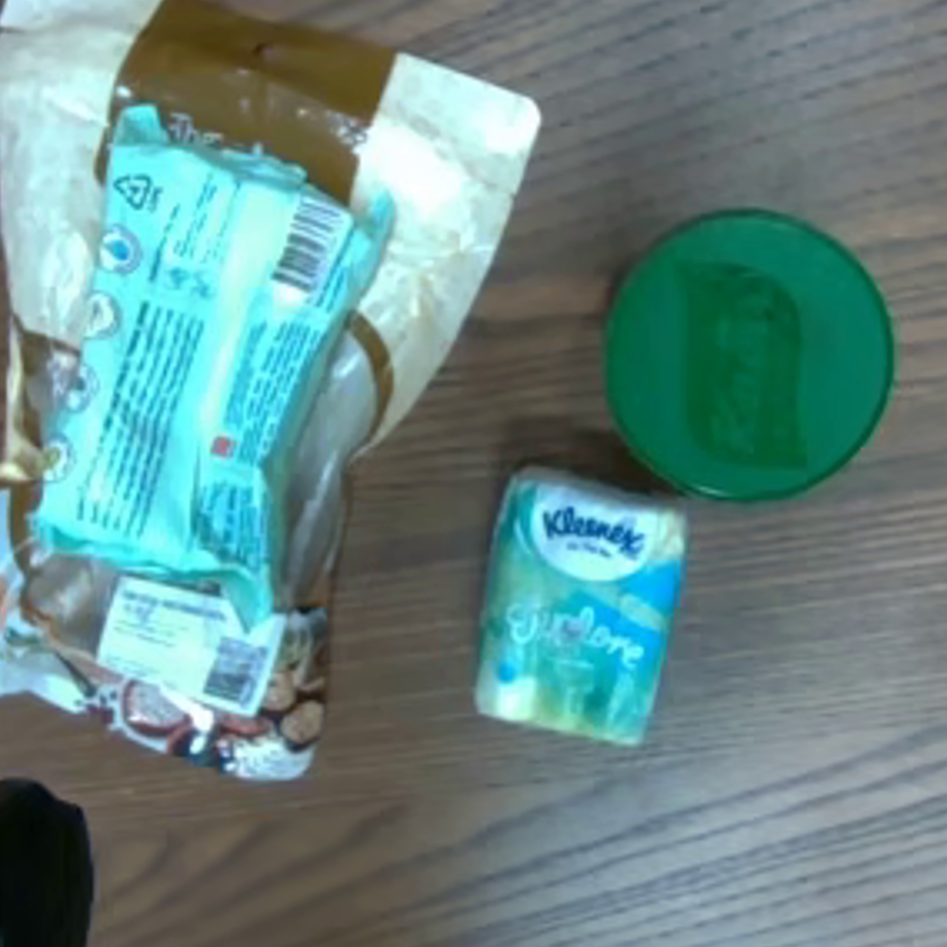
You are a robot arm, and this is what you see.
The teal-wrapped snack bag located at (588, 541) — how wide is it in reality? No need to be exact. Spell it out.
Two inches.
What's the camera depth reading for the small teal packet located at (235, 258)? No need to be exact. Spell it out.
Twelve inches.
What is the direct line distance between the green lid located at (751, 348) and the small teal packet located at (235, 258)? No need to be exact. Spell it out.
Six inches.
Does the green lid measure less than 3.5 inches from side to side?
Yes.
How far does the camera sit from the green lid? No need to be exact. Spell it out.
Nine inches.
